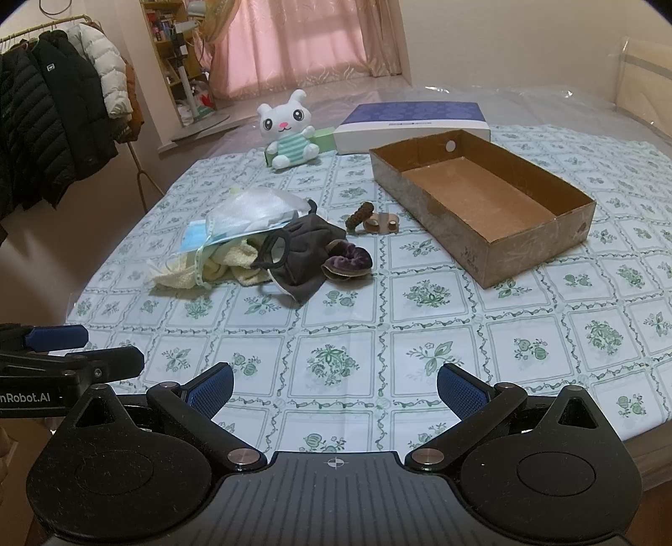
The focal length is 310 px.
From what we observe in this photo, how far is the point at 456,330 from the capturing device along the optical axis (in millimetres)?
303

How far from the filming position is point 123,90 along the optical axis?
81.2cm

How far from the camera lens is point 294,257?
1.194ft

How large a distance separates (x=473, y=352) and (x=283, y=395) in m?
0.19

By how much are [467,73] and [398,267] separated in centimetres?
134.9

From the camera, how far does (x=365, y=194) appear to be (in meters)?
0.54

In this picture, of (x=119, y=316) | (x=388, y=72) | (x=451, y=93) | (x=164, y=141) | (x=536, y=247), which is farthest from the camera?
(x=388, y=72)

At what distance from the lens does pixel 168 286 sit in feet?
1.38

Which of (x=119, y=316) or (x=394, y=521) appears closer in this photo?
(x=394, y=521)

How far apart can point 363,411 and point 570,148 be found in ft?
2.52

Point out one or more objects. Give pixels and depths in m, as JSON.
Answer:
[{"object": "box", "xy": [483, 201], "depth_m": 0.454}]

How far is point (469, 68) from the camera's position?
1.10 meters

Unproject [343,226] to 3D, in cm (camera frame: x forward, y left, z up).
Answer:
(47.7, -1.3, 9.9)

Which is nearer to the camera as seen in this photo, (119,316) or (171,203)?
(119,316)

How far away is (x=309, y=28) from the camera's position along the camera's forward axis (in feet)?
5.18

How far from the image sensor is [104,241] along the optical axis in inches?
51.16

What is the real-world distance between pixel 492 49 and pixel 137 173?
6.472 feet

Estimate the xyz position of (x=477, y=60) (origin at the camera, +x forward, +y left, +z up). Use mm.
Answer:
(1065, -667, 1077)
